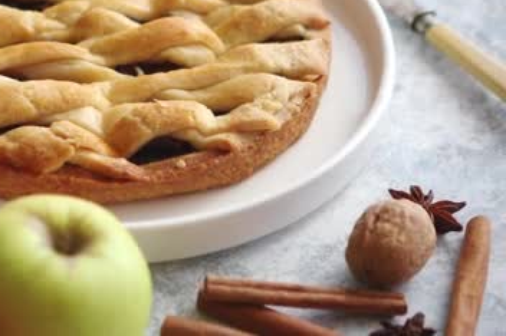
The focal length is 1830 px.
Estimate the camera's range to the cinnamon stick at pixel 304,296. 27.8 inches.
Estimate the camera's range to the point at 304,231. 29.5 inches.
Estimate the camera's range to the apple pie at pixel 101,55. 31.0 inches.
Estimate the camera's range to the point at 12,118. 29.5 inches.
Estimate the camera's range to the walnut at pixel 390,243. 27.8 inches.
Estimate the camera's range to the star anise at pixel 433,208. 29.6 inches.
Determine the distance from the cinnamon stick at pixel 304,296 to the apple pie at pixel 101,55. 5.7 inches.
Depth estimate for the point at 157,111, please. 29.4 inches.
